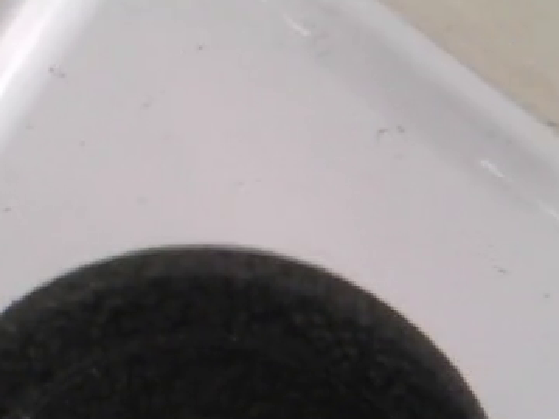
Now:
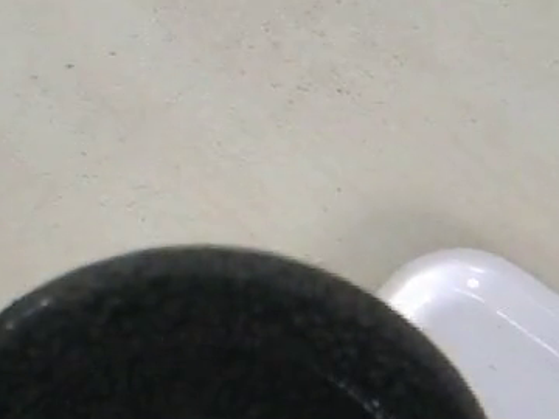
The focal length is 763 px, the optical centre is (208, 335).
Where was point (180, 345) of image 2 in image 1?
moved
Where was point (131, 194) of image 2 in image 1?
out of view
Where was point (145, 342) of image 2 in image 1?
moved
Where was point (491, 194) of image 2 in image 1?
out of view
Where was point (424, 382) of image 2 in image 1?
on the gripper
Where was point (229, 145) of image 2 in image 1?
out of view
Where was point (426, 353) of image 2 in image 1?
on the gripper
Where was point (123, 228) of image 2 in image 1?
out of view
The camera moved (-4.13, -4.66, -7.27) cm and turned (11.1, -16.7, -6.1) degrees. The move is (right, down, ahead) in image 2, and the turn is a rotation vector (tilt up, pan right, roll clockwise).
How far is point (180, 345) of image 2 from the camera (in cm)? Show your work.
Same point in image 1: it moved, so can't triangulate
Depth by eye ≈ 9.0 cm
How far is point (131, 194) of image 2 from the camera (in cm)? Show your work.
Same point in image 1: out of view, so can't triangulate
Depth by eye ≈ 34.2 cm
